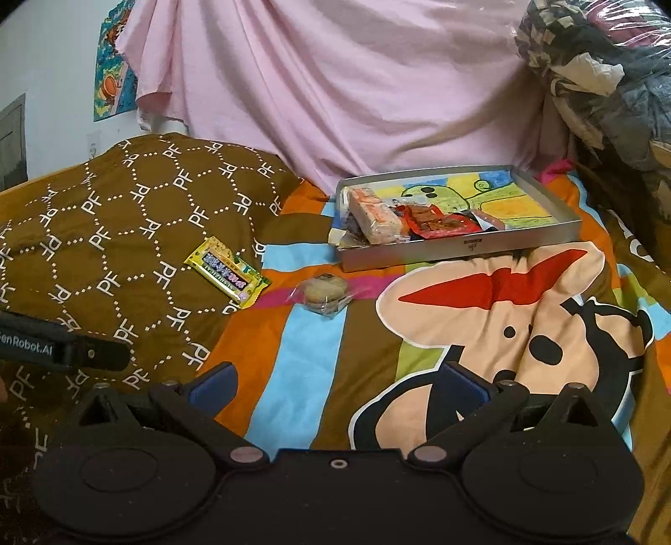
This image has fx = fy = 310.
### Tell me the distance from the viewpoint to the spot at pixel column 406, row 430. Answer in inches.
9.4

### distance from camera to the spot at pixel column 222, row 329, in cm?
33.7

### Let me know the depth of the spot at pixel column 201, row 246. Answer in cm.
38.9

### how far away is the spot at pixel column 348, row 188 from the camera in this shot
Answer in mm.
556

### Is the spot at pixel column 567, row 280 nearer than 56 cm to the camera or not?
Yes

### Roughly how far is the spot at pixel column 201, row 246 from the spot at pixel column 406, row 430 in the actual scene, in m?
0.332

